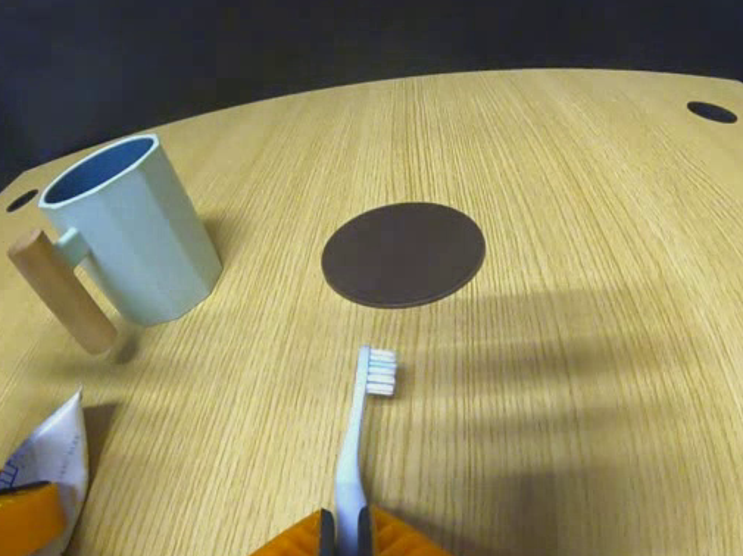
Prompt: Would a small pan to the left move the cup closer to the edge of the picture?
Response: no

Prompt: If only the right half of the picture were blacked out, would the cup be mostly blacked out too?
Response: no

